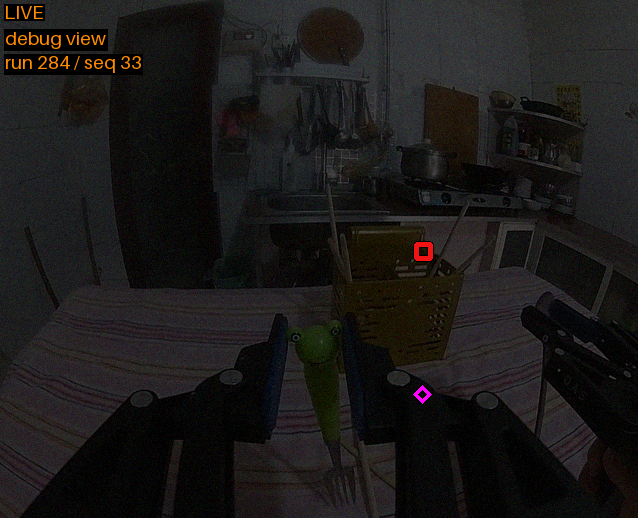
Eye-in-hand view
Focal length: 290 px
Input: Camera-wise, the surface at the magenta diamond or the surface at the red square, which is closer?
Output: the surface at the magenta diamond
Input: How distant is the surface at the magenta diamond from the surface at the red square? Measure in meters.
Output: approximately 0.350 metres
